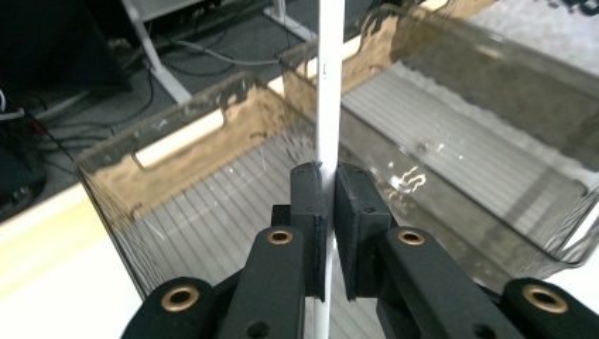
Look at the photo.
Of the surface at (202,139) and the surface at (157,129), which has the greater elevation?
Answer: The surface at (157,129) is higher.
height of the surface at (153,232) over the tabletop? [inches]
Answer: It's 0.0 inches up.
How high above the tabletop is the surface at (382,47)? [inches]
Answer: It's 0.7 inches up.
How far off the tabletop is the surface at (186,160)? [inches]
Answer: Its height is 0.9 inches.
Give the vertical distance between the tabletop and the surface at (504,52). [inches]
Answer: Its height is 2.5 inches.
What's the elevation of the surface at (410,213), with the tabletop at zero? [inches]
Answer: It's 2.5 inches up.
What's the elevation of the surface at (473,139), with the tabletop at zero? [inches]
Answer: It's 0.0 inches up.
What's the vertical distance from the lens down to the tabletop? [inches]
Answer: The camera is at 9.7 inches.
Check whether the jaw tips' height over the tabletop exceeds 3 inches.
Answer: Yes.
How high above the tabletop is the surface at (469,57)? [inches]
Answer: It's 1.9 inches up.
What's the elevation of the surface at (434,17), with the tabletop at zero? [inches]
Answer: Its height is 2.6 inches.
